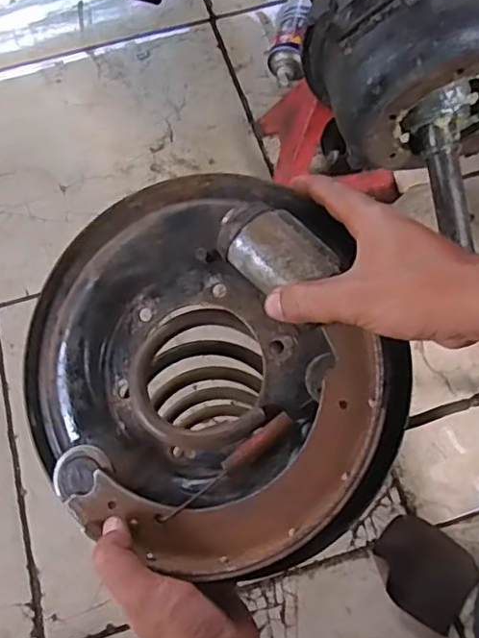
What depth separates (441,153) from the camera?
0.509 metres

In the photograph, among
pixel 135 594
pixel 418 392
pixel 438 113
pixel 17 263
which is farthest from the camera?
pixel 17 263

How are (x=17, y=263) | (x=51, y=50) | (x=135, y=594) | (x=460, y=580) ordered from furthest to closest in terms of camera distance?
(x=51, y=50), (x=17, y=263), (x=460, y=580), (x=135, y=594)

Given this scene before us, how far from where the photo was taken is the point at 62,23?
95.4 cm

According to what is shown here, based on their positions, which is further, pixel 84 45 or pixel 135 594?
pixel 84 45

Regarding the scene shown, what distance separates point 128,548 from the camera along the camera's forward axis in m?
0.360

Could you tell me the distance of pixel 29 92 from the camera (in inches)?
35.32

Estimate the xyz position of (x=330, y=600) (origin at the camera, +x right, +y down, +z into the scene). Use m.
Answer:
(0.095, 0.294, 0.633)

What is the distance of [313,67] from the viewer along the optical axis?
1.739 ft

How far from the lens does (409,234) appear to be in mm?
331

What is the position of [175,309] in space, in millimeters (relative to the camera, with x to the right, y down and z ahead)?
(-45, -7, 426)

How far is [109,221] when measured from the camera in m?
0.452

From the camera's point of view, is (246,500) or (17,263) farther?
(17,263)

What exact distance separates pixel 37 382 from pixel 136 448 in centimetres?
9.7

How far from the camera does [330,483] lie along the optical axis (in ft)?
1.192

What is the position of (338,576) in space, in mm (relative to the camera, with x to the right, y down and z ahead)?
(104, 273, 640)

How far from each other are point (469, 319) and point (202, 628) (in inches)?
8.94

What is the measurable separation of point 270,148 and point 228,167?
0.234 feet

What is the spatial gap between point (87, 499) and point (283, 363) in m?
0.157

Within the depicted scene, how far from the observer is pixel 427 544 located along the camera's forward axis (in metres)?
0.644

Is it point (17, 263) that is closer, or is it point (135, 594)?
point (135, 594)

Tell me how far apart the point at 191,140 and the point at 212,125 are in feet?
0.128

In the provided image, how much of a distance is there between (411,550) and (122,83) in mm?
748
